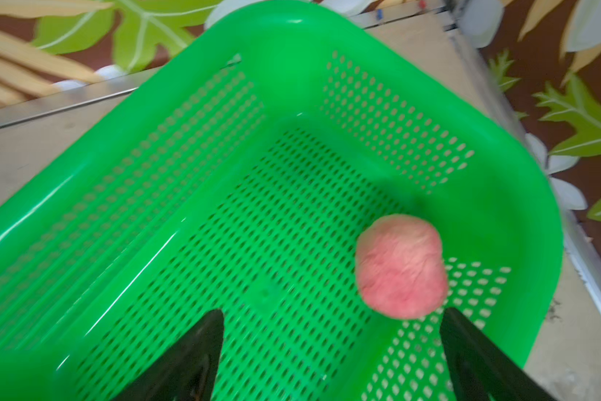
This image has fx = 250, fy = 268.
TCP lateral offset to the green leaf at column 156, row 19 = left by 7.2 in
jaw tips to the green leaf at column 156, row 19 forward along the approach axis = 9.2 in
